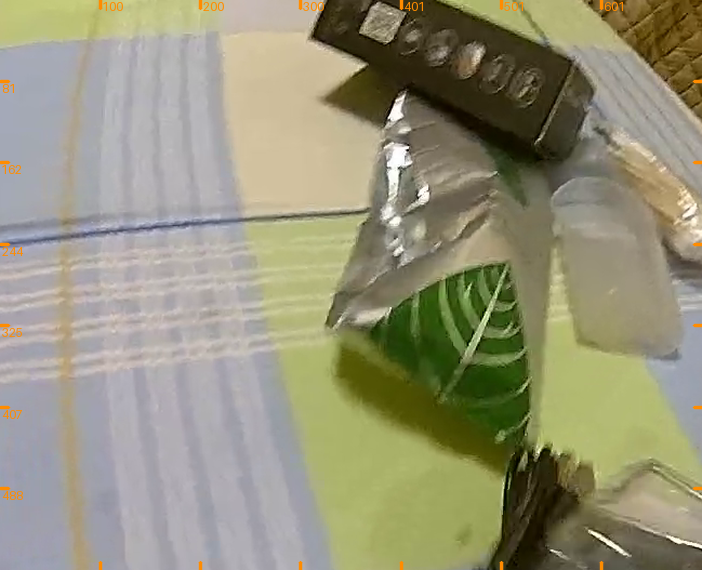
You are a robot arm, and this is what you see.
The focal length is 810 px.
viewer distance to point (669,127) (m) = 0.480
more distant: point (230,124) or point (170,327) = point (230,124)
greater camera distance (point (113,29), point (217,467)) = point (113,29)
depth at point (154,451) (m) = 0.254
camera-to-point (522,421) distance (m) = 0.263
